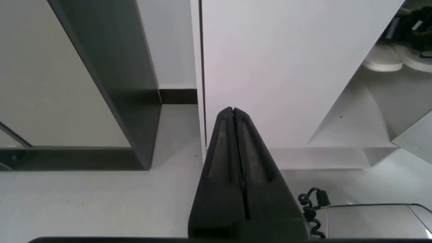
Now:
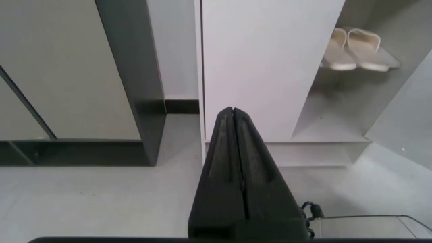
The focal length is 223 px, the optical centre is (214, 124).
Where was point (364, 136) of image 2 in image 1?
[391, 142]
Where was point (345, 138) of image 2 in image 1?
[370, 143]
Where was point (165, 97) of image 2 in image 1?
[159, 86]
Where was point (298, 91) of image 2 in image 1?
[324, 97]
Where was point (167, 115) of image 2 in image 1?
[163, 106]
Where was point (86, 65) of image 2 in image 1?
[47, 68]
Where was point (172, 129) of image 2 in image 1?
[168, 124]
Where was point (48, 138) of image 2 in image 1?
[22, 146]
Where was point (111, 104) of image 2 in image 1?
[90, 112]
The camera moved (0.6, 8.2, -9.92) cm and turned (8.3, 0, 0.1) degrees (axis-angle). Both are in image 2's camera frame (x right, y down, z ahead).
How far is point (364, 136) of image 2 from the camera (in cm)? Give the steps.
Same point in image 1: (391, 142)
Lens distortion: small
Corrected for the turn = (391, 142) rotated by (-8.3, 0, -0.1) degrees = (395, 175)
Parallax in y = 175 - 136 = 39 px
Pixels from centre = 175 - 124 = 51 px
Depth = (focal length * move down - pixels from centre * move ahead) / parallax = (223 * 8.2 - 51 * (-9.92)) / 39 = (1828.6 - (-505.92)) / 39 = 2334.52 / 39 = 59.9 cm
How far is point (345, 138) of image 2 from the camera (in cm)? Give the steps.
Same point in image 1: (370, 143)
Lens distortion: small
Corrected for the turn = (370, 143) rotated by (-8.3, 0, -0.1) degrees = (374, 176)
Parallax in y = 176 - 138 = 38 px
Pixels from centre = 176 - 124 = 52 px
Depth = (focal length * move down - pixels from centre * move ahead) / parallax = (223 * 8.2 - 52 * (-9.92)) / 38 = (1828.6 - (-515.84)) / 38 = 2344.44 / 38 = 61.7 cm
